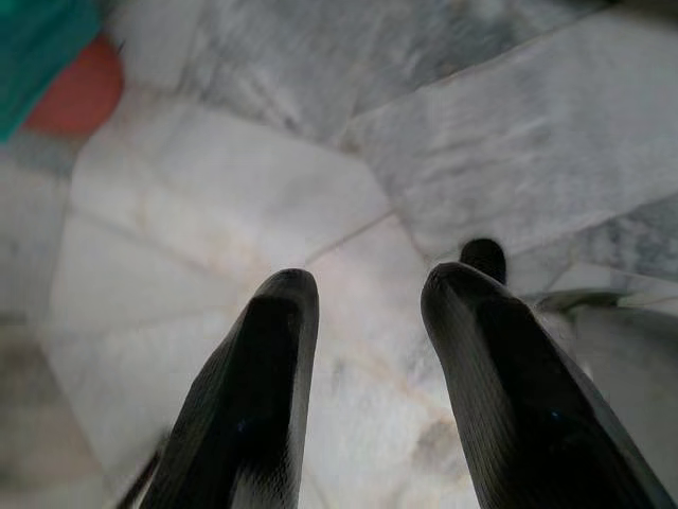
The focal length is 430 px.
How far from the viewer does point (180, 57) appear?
0.746 meters

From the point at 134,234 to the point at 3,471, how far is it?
557 millimetres

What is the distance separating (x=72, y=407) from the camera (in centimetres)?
83.0

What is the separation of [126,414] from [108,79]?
0.612m

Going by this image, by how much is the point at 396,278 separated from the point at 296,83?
35.6 centimetres

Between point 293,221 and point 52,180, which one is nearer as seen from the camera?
point 293,221

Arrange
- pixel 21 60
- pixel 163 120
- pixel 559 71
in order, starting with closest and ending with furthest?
pixel 21 60 < pixel 559 71 < pixel 163 120

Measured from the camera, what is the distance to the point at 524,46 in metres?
0.646

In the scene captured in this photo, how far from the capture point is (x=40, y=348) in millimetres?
835

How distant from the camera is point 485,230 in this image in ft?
2.157

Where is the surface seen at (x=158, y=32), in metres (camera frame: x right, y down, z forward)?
(-0.329, -0.402, 0.761)

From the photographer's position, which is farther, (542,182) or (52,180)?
(52,180)

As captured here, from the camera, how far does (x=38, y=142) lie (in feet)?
2.743

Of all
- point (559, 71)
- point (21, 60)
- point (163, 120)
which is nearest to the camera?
point (21, 60)

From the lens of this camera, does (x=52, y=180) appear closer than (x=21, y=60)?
No

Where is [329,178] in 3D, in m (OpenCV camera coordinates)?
(-0.019, -0.124, 0.689)

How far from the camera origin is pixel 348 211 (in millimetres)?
686

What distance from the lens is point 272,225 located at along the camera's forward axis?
70.5 centimetres

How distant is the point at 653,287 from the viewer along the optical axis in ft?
2.070

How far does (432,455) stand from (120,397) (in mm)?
582

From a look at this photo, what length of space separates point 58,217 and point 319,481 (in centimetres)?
68.9

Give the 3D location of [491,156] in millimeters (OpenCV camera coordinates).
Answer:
(229, -153, 655)

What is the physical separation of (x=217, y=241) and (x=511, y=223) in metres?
0.474
